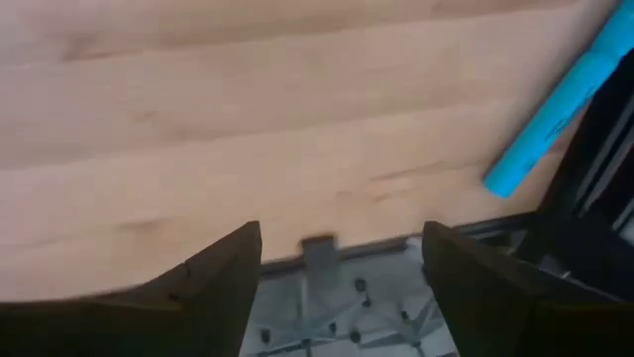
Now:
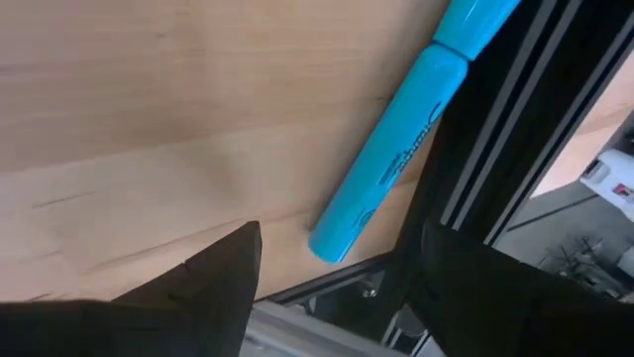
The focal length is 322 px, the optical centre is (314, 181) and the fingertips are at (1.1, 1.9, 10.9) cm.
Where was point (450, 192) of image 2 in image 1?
[595, 155]
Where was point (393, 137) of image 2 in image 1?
[557, 109]
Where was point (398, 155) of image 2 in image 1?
[561, 120]
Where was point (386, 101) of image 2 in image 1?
[550, 88]
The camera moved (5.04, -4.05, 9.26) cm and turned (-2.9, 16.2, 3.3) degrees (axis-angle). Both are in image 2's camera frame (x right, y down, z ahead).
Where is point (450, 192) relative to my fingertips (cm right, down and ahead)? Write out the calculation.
Same point in image 1: (595, 155)
Lens distortion: small
Without the rotation = (595, 155) rotated by (2.9, -16.2, -3.3) degrees = (463, 133)
Disparity in y = 133 - 192 = -59 px
Pixels from centre = 133 - 181 = -48 px
Depth = (focal length * move down - pixels from centre * move ahead) / disparity = (322 * (-4.05) - (-48) * 9.26) / (-59) = (-1304.1 - (-444.48)) / (-59) = -859.62 / (-59) = 14.6 cm
Right of the camera = (x - centre x) * depth / focal length = (450 - 314) * 14.6 / 322 = 6.2 cm
Down from the camera = (y - centre y) * depth / focal length = (192 - 181) * 14.6 / 322 = 0.5 cm
Offset = (right, down, depth) - fingertips = (6.2, 0.5, 14.6) - (1.1, 1.9, 10.9) = (5.1, -1.4, 3.7) cm
Between the fingers? no
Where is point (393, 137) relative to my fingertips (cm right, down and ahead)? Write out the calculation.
Same point in image 1: (557, 109)
Lens distortion: small
Without the rotation = (557, 109) rotated by (2.9, -16.2, -3.3) degrees = (434, 94)
Disparity in y = 94 - 137 = -43 px
Pixels from centre = 94 - 181 = -87 px
Depth = (focal length * move down - pixels from centre * move ahead) / disparity = (322 * (-4.05) - (-87) * 9.26) / (-43) = (-1304.1 - (-805.62)) / (-43) = -498.48 / (-43) = 11.6 cm
Right of the camera = (x - centre x) * depth / focal length = (393 - 314) * 11.6 / 322 = 2.8 cm
Down from the camera = (y - centre y) * depth / focal length = (137 - 181) * 11.6 / 322 = -1.6 cm
Offset = (right, down, depth) - fingertips = (2.8, -1.6, 11.6) - (1.1, 1.9, 10.9) = (1.7, -3.5, 0.7) cm
Between the fingers? no
